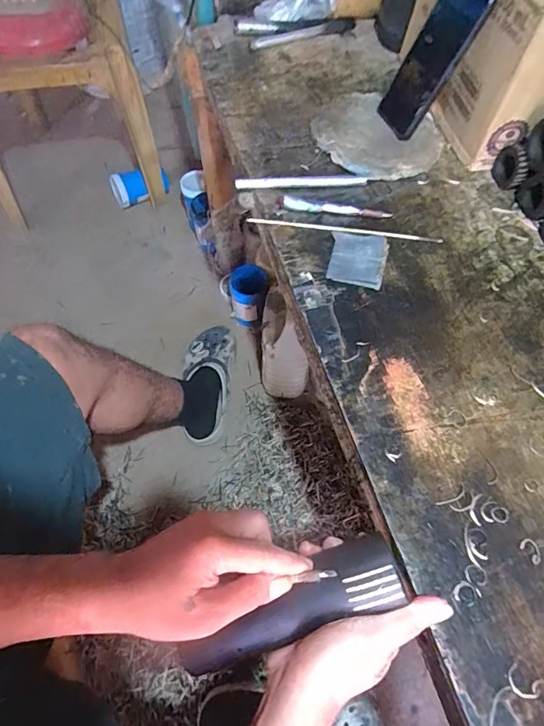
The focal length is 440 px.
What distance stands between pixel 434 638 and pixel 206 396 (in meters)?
0.651

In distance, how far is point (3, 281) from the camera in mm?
1179

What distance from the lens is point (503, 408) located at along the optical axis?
0.417 m

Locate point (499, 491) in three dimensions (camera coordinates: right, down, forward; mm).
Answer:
(196, 111, 377)

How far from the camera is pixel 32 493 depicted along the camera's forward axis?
1.523 feet

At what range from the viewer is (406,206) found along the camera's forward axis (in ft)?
1.779

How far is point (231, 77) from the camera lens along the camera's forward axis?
25.85 inches

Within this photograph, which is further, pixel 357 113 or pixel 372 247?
pixel 357 113

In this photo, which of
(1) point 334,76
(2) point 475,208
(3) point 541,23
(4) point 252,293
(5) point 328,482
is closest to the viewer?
(3) point 541,23

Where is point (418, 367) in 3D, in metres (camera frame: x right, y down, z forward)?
(0.145, 0.004, 0.434)

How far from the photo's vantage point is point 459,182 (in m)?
0.568

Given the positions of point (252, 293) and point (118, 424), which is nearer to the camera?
point (118, 424)

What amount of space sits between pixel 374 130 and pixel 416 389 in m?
0.371

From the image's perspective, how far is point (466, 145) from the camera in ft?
1.857

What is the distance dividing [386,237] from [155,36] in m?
1.239

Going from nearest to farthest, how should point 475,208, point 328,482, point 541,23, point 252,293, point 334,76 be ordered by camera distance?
point 541,23
point 475,208
point 334,76
point 328,482
point 252,293

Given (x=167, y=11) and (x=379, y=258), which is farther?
(x=167, y=11)

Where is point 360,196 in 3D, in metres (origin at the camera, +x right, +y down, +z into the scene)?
(0.112, -0.209, 0.550)

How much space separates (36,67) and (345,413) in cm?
96.2

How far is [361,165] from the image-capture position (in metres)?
0.565

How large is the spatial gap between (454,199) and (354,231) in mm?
146

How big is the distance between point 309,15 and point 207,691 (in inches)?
43.28

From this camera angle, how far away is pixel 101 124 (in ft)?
4.377
